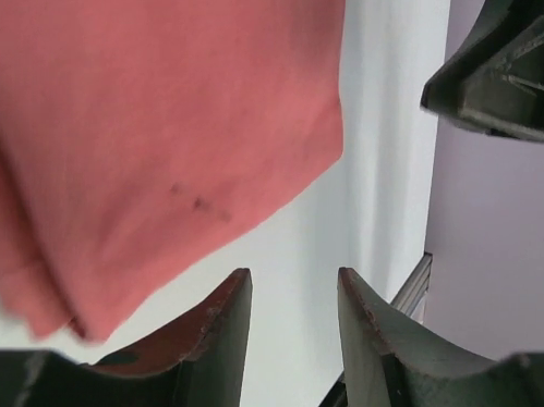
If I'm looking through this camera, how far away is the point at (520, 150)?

~65.3 cm

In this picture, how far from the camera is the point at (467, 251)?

~77.1 cm

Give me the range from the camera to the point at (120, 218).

~17.7 cm

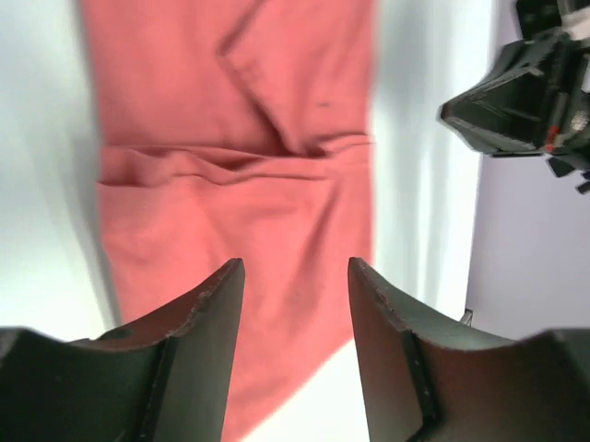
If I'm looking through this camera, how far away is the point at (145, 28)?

~15.6 cm

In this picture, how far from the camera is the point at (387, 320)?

~8.5 cm

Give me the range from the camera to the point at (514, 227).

~70.9 cm

